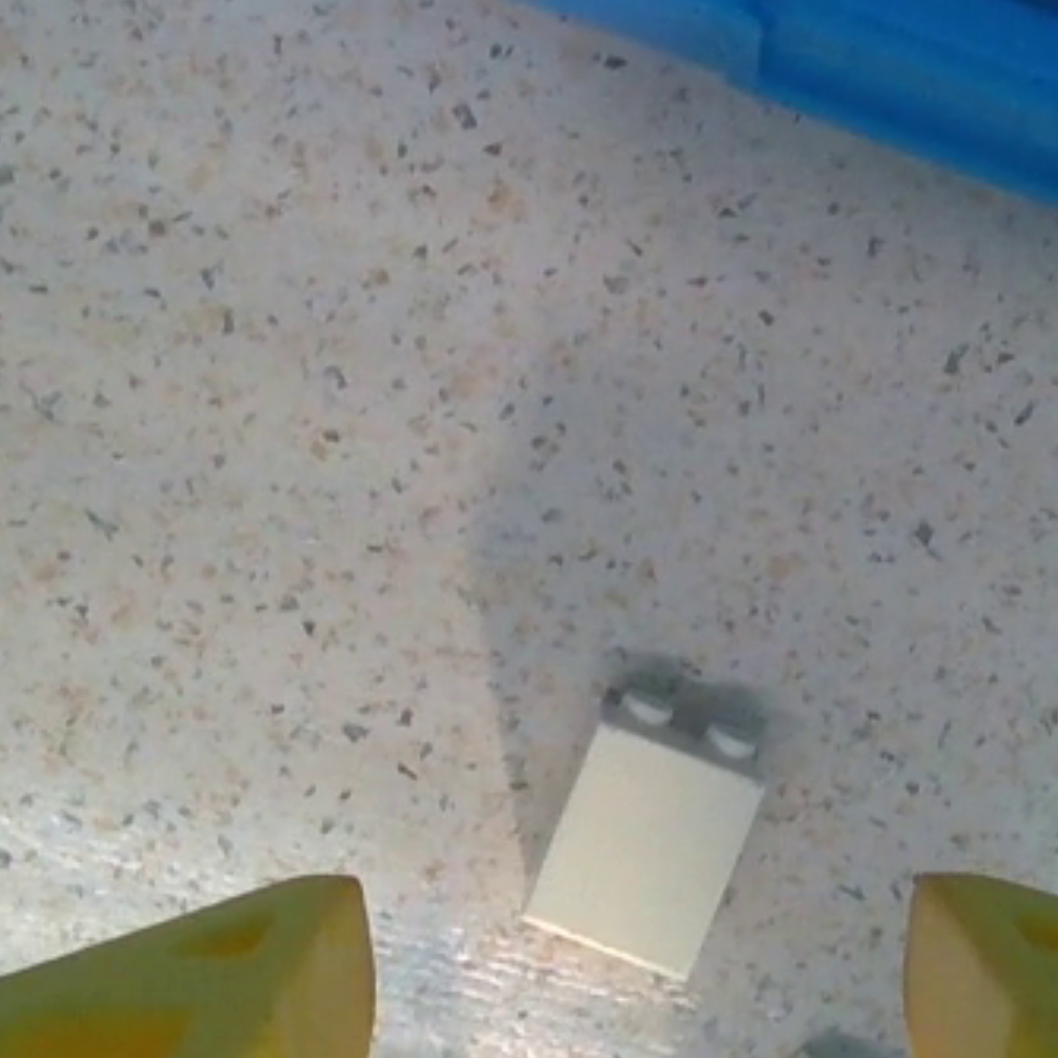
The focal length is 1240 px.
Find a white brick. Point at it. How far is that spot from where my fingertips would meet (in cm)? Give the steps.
Where the fingertips would meet: pixel (638, 939), depth ≈ 9.3 cm
White brick: pixel (652, 838), depth ≈ 21.3 cm
Ahead = object depth - fingertip depth = 21.3 - 9.3 = 12.0 cm
Right of the fingertips ≈ 0.4 cm
Down from the fingertips ≈ 2.7 cm
Total distance = √(ahead² + right² + down²) = √(12.0² + 0.4² + 2.7²) = 12.3 cm
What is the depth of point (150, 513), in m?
0.23
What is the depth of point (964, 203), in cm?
22.2
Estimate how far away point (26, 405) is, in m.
0.22
